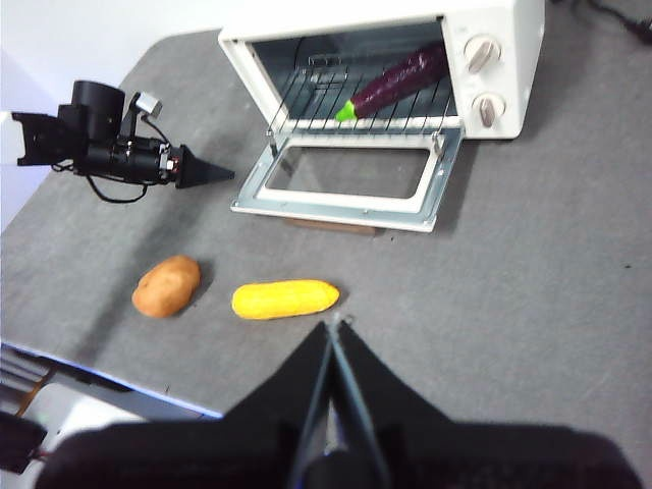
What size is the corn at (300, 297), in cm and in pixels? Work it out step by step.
Real size: about 13.3 cm
Edges: (231, 303), (339, 294)
Apparent size = sqrt((339 - 231)^2 + (303 - 294)^2) = 108 px
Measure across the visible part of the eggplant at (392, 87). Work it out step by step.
Real size: about 3.7 cm
Edges: (385, 72), (399, 100)
Apparent size = sqrt((399 - 385)^2 + (100 - 72)^2) = 31 px
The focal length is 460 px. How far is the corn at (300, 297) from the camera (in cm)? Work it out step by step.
Depth = focal length * real size / apparent size = 460 * 13.3 / 108 = 56.6 cm
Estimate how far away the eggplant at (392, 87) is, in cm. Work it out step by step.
Depth = focal length * real size / apparent size = 460 * 3.7 / 31 = 54.9 cm
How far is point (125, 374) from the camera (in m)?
0.59
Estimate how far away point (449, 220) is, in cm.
55.9
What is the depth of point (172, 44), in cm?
109.5
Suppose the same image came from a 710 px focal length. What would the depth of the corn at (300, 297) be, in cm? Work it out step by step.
Depth = focal length * real size / apparent size = 710 * 13.3 / 108 = 87.4 cm
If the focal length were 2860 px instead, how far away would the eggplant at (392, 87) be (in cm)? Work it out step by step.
Depth = focal length * real size / apparent size = 2860 * 3.7 / 31 = 341.4 cm
